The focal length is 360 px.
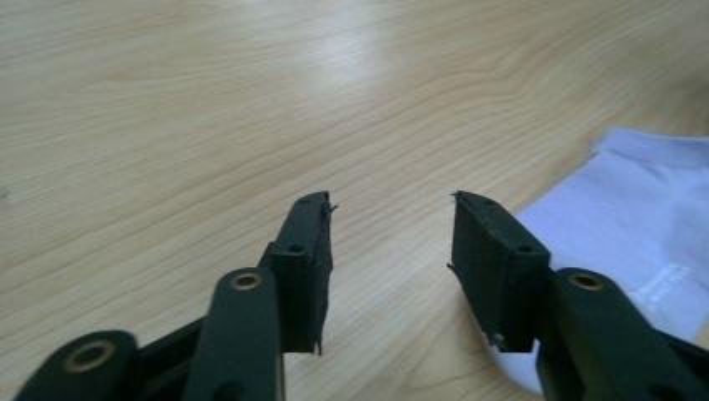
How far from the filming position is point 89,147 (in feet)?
0.63

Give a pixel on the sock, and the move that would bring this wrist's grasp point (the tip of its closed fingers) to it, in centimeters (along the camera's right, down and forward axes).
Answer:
(636, 218), offset (13.5, 0.1, 7.1)

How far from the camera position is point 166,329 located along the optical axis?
0.14 m

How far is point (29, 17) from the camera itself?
0.816 feet

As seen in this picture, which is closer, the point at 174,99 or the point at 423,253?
the point at 423,253

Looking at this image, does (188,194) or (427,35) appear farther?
(427,35)

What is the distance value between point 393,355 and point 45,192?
0.593 feet

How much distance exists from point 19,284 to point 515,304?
0.19 metres

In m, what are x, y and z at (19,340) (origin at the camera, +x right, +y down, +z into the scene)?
(-0.129, 0.054, 0.139)

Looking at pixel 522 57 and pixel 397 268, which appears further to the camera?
pixel 522 57

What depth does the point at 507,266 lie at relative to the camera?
7.3 cm

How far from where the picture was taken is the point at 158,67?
230mm

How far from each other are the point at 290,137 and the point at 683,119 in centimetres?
25.5

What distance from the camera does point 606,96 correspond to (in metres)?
0.24

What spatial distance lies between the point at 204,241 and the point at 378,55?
171 mm

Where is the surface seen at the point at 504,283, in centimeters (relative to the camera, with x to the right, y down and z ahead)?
(3.1, 1.7, 7.5)

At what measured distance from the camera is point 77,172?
18.3cm

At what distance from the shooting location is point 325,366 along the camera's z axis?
0.463 ft
